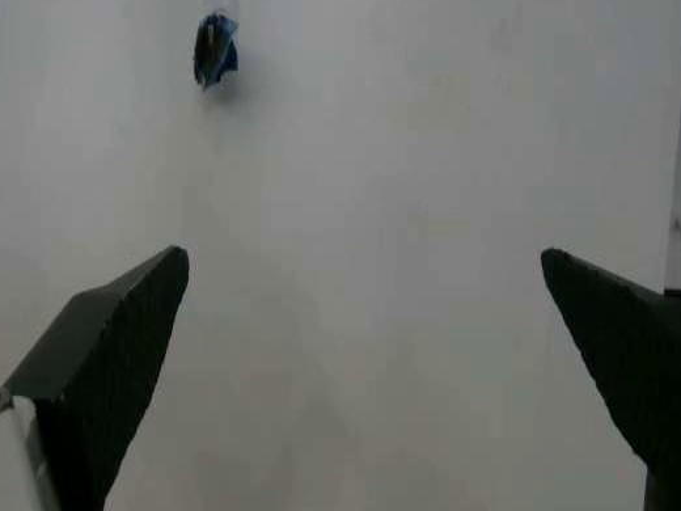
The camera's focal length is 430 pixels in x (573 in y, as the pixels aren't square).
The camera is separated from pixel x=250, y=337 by 51.8 centimeters.
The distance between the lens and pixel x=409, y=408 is 51.6 centimeters.
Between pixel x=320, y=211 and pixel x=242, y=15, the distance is 19.0 centimeters.
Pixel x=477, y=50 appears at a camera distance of 47.1 centimeters.
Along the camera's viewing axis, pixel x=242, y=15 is 48.0 centimeters out.
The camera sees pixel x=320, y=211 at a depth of 49.8 centimeters.
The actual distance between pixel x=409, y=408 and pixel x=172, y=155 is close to 36.4 centimeters.
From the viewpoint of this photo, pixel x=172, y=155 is 50.1 centimeters away.
